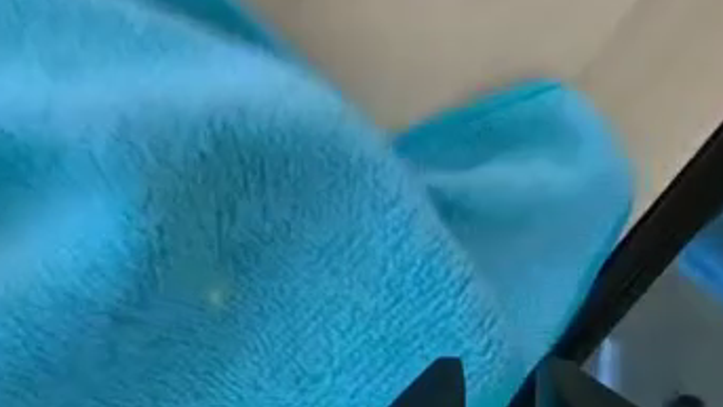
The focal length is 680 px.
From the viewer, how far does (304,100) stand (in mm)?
156

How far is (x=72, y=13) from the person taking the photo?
0.151m

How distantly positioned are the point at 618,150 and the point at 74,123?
0.137 meters

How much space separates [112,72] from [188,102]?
17 mm

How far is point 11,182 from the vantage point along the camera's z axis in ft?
0.501

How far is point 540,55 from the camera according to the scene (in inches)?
7.16

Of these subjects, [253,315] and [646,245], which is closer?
[253,315]

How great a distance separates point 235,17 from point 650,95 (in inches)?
4.58

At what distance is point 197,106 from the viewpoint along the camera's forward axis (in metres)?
0.151

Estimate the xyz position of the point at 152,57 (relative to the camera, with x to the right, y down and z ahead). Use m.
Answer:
(-0.043, -0.030, 0.154)

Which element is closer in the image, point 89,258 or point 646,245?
point 89,258

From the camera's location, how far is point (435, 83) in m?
0.177

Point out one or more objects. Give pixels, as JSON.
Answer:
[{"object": "blue towel", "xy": [129, 268]}]

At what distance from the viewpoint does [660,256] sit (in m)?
0.211

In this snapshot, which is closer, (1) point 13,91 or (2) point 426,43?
(1) point 13,91

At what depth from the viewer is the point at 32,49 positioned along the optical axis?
151mm

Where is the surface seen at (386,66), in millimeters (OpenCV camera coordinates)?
(7, -33, 173)

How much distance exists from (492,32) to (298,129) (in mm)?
59
